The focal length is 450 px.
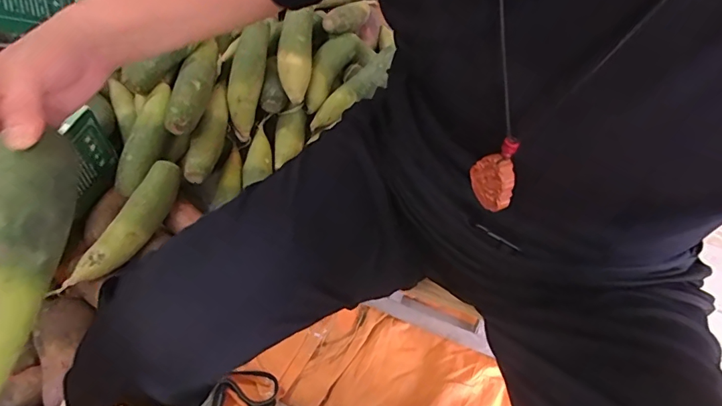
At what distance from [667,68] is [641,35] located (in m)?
0.017

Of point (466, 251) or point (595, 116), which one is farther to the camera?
point (466, 251)

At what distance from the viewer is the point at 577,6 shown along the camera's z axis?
0.646 ft

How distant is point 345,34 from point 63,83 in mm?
605

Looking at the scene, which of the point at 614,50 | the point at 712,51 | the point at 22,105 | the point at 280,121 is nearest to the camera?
the point at 712,51

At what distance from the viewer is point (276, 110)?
84.2cm

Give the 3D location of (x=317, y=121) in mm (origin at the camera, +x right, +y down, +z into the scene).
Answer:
(-82, -154, 857)

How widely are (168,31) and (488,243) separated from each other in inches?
12.88

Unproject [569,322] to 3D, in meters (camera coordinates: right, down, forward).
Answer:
(0.165, 0.095, 0.358)

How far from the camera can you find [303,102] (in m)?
0.850

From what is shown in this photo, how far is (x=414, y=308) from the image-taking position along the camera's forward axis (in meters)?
0.739

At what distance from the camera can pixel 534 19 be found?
0.706ft

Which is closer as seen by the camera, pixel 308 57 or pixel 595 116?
pixel 595 116

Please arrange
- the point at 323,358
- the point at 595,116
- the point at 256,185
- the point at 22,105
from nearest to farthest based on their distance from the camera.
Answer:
1. the point at 595,116
2. the point at 22,105
3. the point at 256,185
4. the point at 323,358

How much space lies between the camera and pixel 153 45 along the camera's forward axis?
0.391 m

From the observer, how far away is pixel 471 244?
370 mm

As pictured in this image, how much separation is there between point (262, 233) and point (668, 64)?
0.277m

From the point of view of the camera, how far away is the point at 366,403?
661 millimetres

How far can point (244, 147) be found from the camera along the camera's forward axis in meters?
0.841

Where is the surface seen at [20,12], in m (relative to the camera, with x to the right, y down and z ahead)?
(-0.531, -0.297, 0.705)

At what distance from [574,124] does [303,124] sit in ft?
2.216

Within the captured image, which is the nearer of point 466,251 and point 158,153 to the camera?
point 466,251

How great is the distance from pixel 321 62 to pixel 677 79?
742 millimetres
